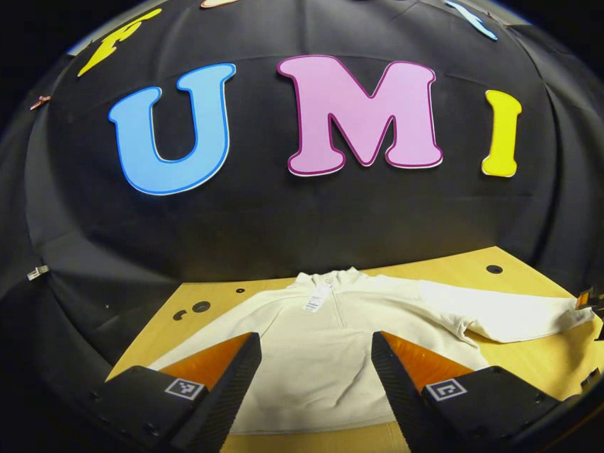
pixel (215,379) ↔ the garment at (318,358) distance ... 31.3cm.
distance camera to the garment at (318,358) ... 33.0cm.
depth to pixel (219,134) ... 41.9cm.
